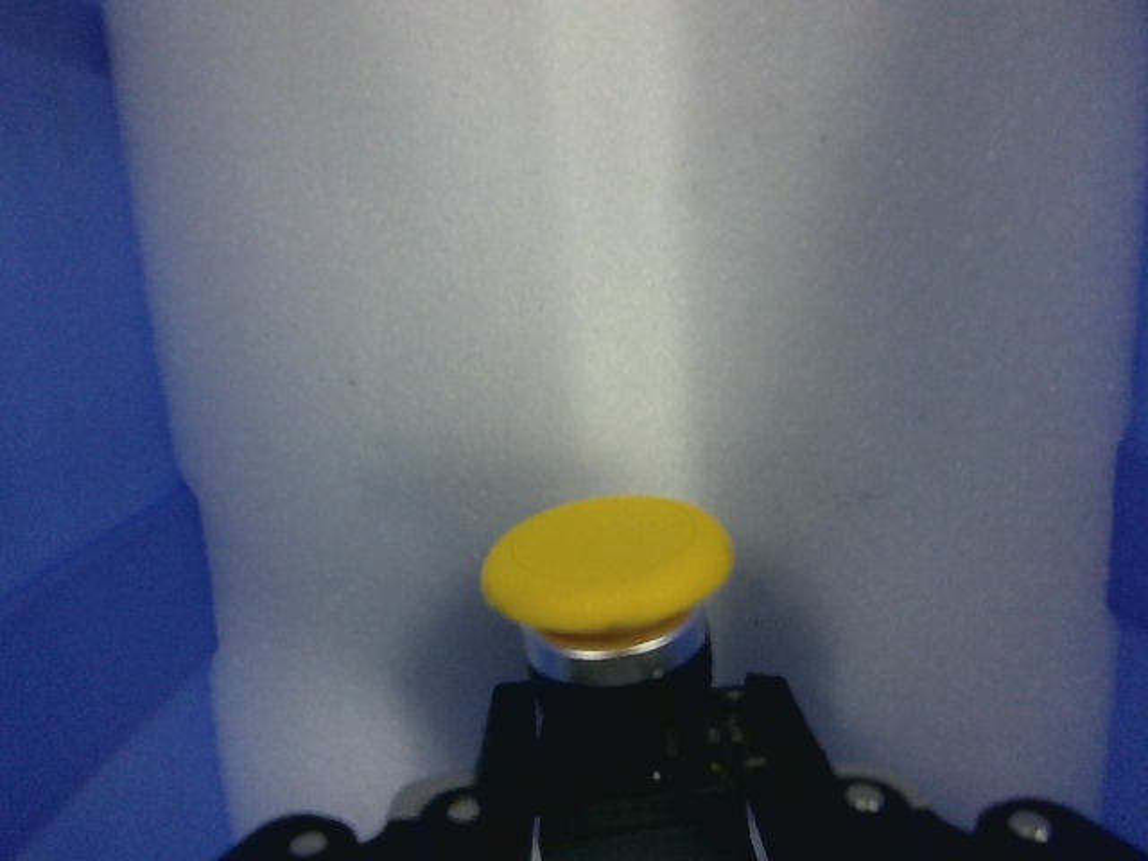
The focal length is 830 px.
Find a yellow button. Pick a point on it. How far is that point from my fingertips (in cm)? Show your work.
Where the fingertips would meet: at (638, 731), depth ~ 16.0 cm
Yellow button: at (607, 565), depth ~ 13.8 cm
Ahead = object depth - fingertip depth = 13.8 - 16.0 = -2.2 cm
Right of the fingertips ~ -0.7 cm
Down from the fingertips ~ -3.5 cm
Straight-line distance = sqrt(ahead**2 + right**2 + down**2) = sqrt((-2.2)**2 + (-0.7)**2 + (-3.5)**2) = 4.2 cm
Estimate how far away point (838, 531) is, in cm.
16.3
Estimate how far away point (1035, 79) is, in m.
0.144
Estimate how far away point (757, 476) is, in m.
0.161
